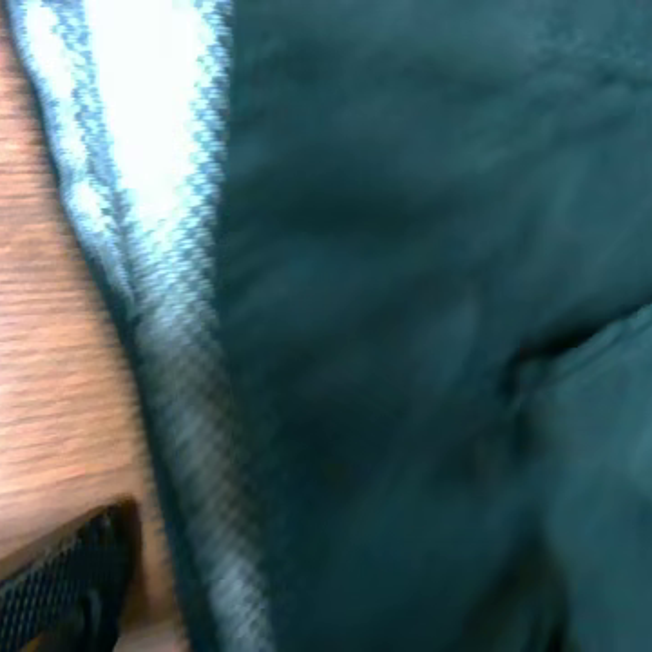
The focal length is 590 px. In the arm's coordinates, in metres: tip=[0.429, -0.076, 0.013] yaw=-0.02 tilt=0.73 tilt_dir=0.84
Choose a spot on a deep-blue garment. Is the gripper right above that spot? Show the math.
Deep-blue garment: pixel (578, 274)
Where the gripper would land: (331, 502)
Offset right in the image ≈ 0.070 m
Offset up in the image ≈ 0.053 m
Image right, in the arm's axes = (cos(yaw), sin(yaw)) = (cos(-0.02), sin(-0.02)) = (1.000, -0.020)
Image up, in the arm's axes = (-sin(yaw), cos(yaw)) = (0.020, 1.000)
Move = offset right × image right + offset up × image up = 0.070 × (1.000, -0.020) + 0.053 × (0.020, 1.000) = (0.071, 0.052) m
Goal = tip + move = (0.429, -0.076) + (0.071, 0.052) = (0.500, -0.024) m
Distance to move = √(0.071² + 0.052²) = 0.088 m
Lined up (within 0.02 m)? 0.088 ≥ 0.02, so no
